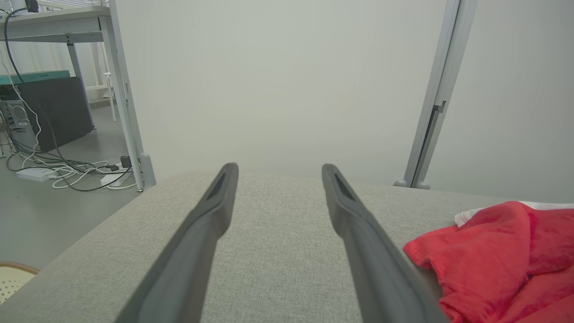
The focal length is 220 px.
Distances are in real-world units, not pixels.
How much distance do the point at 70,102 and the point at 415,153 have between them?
230.3cm

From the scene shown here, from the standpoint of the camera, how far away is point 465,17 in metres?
0.534

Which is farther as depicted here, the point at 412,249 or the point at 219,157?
the point at 219,157

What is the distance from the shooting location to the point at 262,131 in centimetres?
76.1

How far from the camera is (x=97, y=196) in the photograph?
3.723 feet

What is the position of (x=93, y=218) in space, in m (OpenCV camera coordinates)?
(-0.888, 0.294, 0.985)

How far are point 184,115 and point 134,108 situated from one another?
8.53 inches

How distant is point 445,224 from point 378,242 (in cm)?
34.0

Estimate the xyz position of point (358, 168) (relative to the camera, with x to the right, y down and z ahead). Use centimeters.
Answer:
(24.5, 4.7, 74.1)

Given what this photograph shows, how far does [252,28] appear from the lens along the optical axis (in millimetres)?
643

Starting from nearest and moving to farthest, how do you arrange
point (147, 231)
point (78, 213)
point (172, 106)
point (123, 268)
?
point (123, 268) < point (147, 231) < point (172, 106) < point (78, 213)

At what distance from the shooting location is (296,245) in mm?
282

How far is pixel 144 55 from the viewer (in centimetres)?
73.9

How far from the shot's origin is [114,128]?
6.749 ft

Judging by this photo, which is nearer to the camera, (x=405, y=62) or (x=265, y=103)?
(x=405, y=62)

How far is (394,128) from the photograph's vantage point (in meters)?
0.670

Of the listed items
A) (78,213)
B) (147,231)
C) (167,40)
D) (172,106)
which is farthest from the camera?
(78,213)

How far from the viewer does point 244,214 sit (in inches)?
13.51

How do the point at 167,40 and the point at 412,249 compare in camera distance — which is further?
the point at 167,40

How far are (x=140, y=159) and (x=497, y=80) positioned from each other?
1.337 meters

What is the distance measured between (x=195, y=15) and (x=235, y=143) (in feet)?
1.370

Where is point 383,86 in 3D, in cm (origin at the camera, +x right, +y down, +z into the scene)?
(28.2, -19.8, 63.2)

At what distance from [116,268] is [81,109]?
2.141 meters
